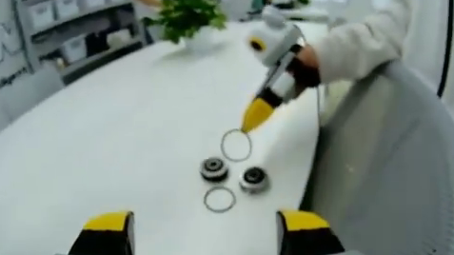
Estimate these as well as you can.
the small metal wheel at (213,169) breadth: 4.2 centimetres.
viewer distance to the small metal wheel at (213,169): 29.5 centimetres.
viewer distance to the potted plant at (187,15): 81.8 centimetres.
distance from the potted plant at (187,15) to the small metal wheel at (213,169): 75.2 centimetres.
